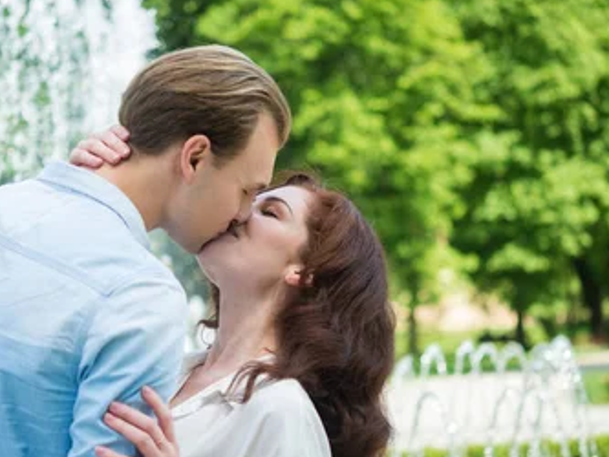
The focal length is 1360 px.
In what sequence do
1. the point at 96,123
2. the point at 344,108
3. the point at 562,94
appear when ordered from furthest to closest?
the point at 562,94, the point at 344,108, the point at 96,123

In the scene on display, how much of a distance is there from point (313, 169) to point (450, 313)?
4420 cm

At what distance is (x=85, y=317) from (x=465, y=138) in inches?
983

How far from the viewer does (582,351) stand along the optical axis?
107 ft

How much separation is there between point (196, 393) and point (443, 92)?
21590 mm

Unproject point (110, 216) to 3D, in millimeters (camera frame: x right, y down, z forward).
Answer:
(-276, -17, 1935)

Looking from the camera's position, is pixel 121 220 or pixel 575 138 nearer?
pixel 121 220

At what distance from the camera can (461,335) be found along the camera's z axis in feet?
134

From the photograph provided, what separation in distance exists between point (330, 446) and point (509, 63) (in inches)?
997

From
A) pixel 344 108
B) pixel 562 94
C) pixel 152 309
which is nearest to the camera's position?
pixel 152 309

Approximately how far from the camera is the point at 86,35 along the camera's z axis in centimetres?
1810

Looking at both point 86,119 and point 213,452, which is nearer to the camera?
point 213,452

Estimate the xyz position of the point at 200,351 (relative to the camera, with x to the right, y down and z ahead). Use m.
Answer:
(-0.21, 0.25, 2.73)

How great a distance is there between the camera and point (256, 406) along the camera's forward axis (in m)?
2.22

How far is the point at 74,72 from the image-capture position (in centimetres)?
1737

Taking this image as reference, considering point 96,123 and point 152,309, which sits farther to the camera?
point 96,123

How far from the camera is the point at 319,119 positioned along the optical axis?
76.4 ft

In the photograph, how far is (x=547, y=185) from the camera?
2710 centimetres

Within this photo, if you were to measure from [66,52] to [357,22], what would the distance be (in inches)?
272

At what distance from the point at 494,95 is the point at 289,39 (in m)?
6.72

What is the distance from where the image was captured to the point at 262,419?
2189 millimetres

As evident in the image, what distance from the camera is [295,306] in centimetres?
246

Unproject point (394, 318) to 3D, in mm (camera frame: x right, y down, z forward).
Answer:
(167, 169, 2540)
